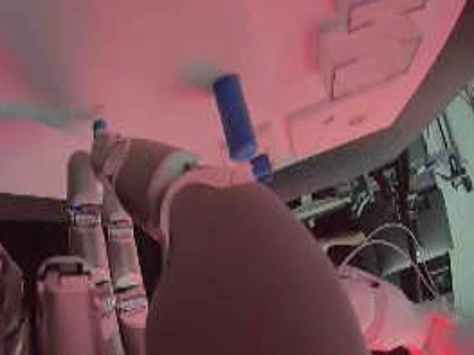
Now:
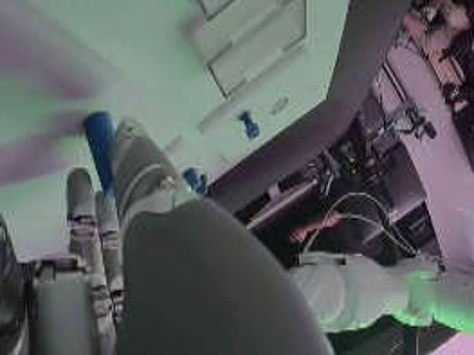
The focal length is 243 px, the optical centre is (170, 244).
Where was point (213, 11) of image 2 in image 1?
[353, 27]
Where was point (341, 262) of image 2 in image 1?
[374, 284]
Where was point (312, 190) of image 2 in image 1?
[344, 207]
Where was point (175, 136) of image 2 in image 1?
[268, 119]
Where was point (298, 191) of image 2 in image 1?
[329, 204]
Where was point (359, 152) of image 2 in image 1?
[401, 183]
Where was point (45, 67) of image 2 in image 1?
[202, 12]
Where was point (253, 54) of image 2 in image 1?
[364, 73]
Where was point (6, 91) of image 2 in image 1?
[157, 18]
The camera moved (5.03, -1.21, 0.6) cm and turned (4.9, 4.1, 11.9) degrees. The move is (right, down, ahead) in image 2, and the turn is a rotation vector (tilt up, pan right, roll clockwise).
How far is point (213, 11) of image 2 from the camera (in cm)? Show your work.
In image 1: (353, 27)
Lens distortion: too large to triangulate
Estimated depth ≈ 9.7 cm
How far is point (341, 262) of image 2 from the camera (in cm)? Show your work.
In image 1: (374, 284)
Lens distortion: too large to triangulate
Estimated depth ≈ 35.6 cm
